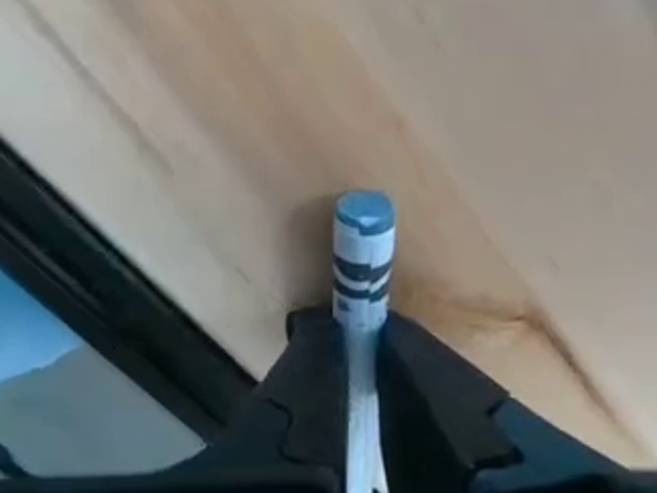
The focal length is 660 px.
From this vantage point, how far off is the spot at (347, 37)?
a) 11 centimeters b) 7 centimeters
b

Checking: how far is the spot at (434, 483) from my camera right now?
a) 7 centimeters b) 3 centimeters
a

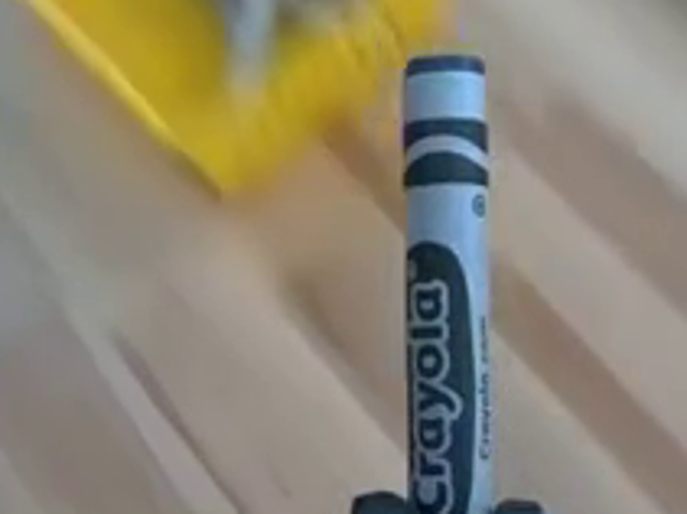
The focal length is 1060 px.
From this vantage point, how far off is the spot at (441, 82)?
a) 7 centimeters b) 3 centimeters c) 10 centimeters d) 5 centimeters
c

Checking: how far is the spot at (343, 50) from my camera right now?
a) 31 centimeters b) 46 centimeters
a

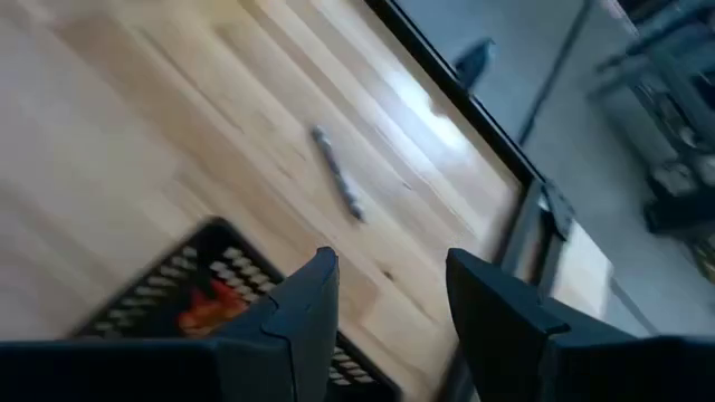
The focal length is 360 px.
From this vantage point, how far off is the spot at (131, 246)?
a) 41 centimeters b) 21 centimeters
b

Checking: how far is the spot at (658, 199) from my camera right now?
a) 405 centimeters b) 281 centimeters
b

